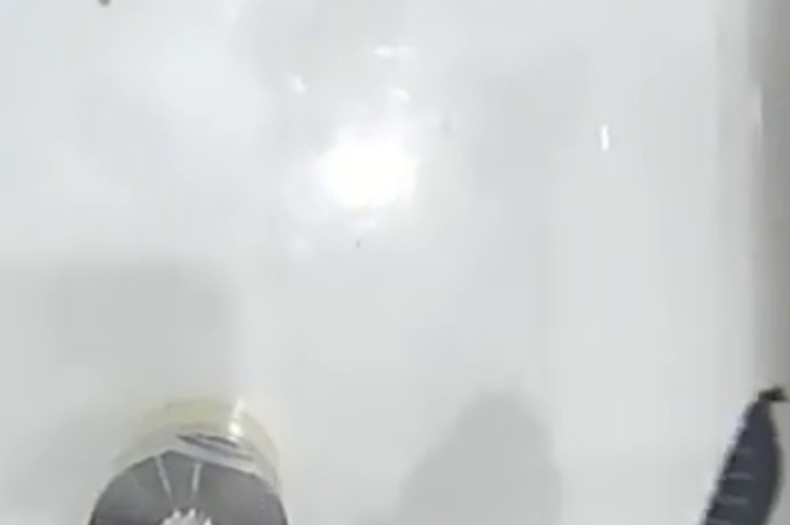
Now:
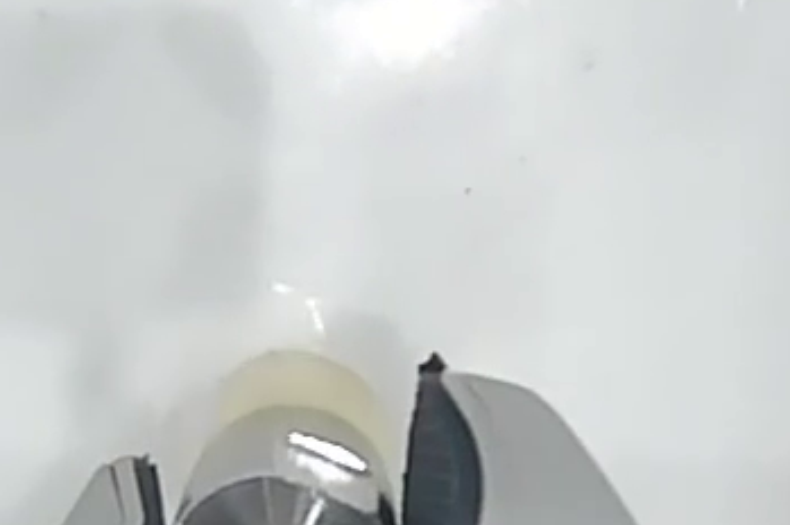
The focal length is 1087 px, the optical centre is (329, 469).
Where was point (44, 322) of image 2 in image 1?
[4, 407]
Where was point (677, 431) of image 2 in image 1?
[583, 438]
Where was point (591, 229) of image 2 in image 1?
[475, 268]
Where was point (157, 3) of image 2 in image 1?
[75, 123]
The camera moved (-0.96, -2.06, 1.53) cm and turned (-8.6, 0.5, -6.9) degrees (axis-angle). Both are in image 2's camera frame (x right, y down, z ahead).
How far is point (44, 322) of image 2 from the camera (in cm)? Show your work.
In image 1: (4, 407)
Lens distortion: small
Without the rotation = (4, 407) rotated by (8.6, -0.5, 6.9) degrees = (6, 200)
Parallax in y = 200 - 322 = -122 px
Pixels from centre = 200 - 469 = -269 px
Depth = (focal length × move down - pixels from centre × move ahead) / parallax = (1087 × (-2.06) - (-269) × 1.53) / (-122) = (-2239.22 - (-411.57)) / (-122) = -1827.65 / (-122) = 15.0 cm
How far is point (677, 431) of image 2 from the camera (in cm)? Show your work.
In image 1: (583, 438)
Lens distortion: small
Without the rotation = (583, 438) rotated by (8.6, -0.5, 6.9) degrees = (588, 304)
Parallax in y = 304 - 431 = -127 px
Pixels from centre = 304 - 469 = -165 px
Depth = (focal length × move down - pixels from centre × move ahead) / parallax = (1087 × (-2.06) - (-165) × 1.53) / (-127) = (-2239.22 - (-252.45)) / (-127) = -1986.77 / (-127) = 15.6 cm
